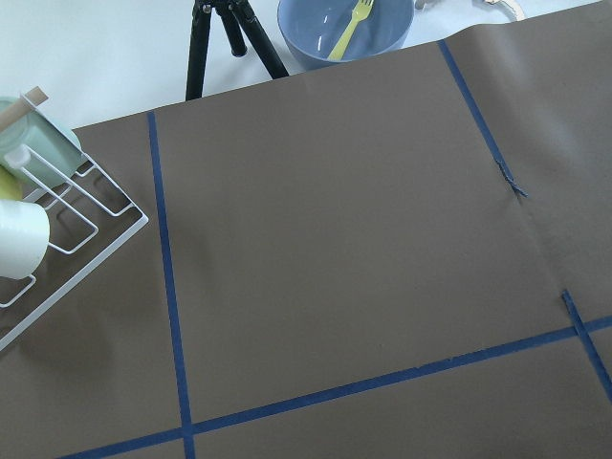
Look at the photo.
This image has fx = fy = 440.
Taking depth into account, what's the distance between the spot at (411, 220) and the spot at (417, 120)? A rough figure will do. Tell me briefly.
Looks like 136 mm.
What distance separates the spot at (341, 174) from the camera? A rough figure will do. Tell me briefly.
Roughly 528 mm.
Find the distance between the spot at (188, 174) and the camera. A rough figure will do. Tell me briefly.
Roughly 545 mm.
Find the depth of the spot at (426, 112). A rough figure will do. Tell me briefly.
Approximately 552 mm.
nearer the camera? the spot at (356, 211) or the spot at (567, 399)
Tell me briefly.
The nearer one is the spot at (567, 399).
